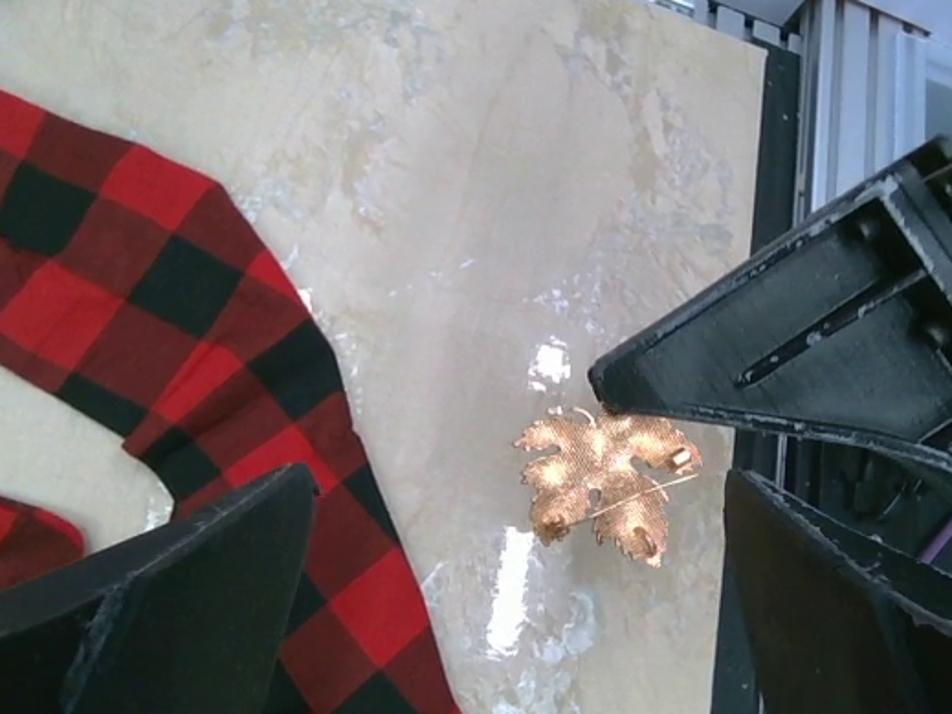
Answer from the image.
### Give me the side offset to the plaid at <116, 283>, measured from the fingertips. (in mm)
194 millimeters left.

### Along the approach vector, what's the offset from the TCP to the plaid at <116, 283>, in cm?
16.8 centimeters.

